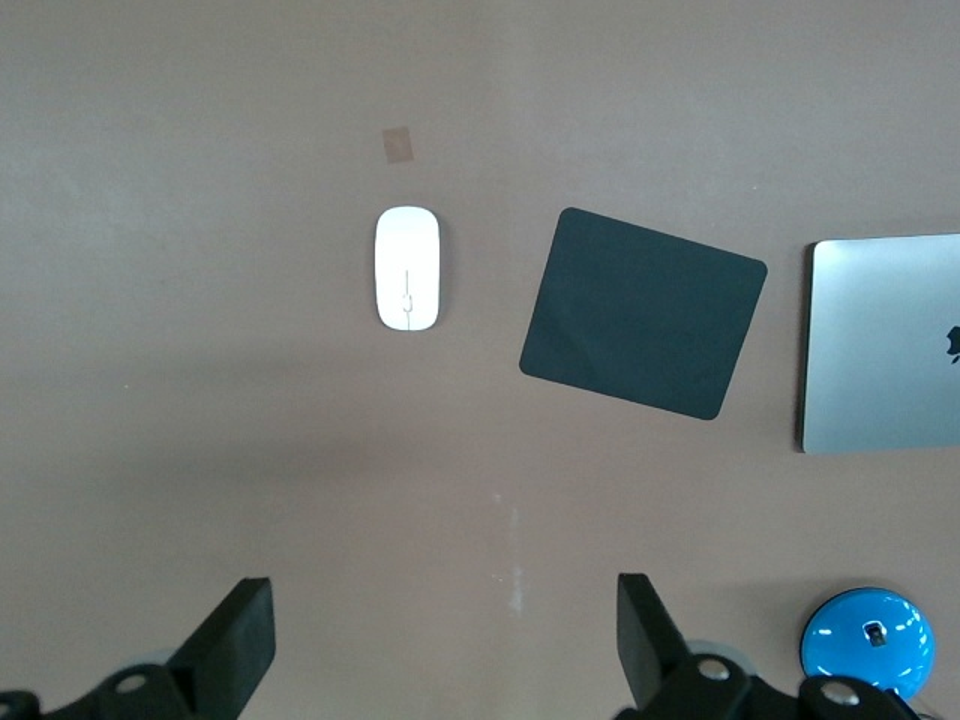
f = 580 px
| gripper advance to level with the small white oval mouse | 37.5 cm. |
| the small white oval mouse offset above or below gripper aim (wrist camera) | Up: 15.2 cm. |
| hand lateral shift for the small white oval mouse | Left: 5.9 cm. |
